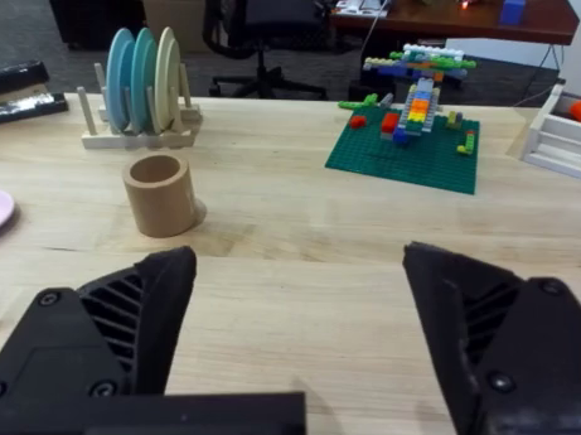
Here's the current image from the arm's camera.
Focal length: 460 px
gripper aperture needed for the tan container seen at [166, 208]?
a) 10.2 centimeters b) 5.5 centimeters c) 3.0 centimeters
b) 5.5 centimeters
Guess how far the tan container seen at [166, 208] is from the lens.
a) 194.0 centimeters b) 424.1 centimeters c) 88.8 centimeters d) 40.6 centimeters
d) 40.6 centimeters
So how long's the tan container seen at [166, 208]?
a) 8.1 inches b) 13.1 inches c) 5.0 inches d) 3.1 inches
d) 3.1 inches
